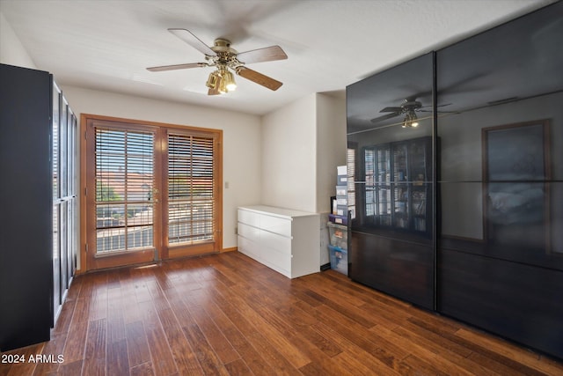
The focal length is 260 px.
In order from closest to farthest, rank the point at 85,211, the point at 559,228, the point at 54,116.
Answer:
the point at 559,228 → the point at 54,116 → the point at 85,211

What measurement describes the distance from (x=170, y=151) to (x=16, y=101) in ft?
7.36

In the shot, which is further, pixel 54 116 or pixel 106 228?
pixel 106 228

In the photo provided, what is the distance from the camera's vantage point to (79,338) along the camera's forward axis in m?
2.09

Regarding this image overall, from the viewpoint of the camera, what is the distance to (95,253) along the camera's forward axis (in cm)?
365

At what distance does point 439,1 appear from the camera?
1.85 m

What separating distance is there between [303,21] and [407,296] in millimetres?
2778

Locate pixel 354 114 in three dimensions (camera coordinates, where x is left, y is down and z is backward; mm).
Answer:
(-904, -920, -3211)

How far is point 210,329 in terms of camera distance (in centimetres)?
223

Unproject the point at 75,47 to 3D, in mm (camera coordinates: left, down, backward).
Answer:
(1981, -1343, -2477)

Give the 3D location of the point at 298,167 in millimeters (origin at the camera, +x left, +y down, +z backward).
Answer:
(-272, -321, -4086)

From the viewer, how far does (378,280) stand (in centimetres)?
296

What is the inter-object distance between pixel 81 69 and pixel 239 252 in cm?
339

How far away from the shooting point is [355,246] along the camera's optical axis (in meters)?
3.21

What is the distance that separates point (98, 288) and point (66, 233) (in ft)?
2.69

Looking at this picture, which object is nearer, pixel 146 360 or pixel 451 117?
pixel 146 360

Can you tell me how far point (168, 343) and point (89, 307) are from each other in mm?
1199

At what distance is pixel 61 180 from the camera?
7.93 feet

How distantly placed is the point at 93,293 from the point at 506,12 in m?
4.69

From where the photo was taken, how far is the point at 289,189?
4.28 meters

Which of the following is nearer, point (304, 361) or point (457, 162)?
point (304, 361)

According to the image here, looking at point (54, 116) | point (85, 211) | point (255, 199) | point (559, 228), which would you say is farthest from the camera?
point (255, 199)

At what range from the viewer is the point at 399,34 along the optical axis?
7.41 feet
